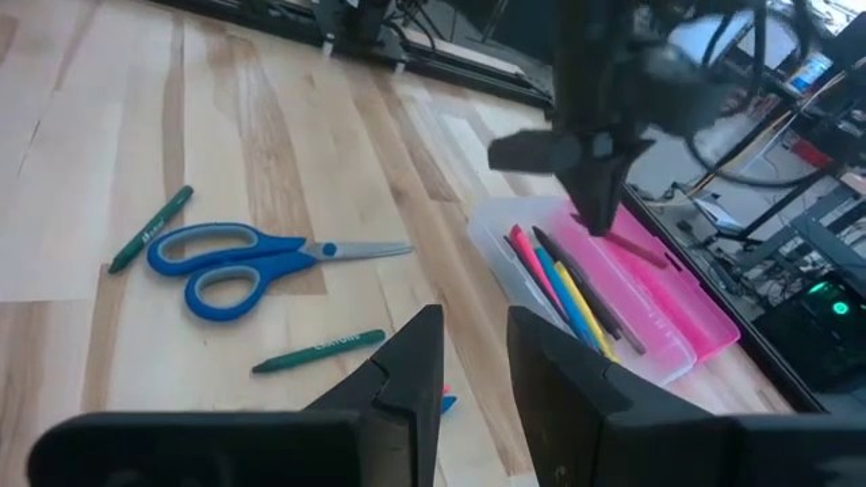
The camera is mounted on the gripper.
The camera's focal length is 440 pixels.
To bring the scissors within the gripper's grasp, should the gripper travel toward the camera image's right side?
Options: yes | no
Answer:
no
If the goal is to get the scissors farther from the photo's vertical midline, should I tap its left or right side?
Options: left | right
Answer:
right
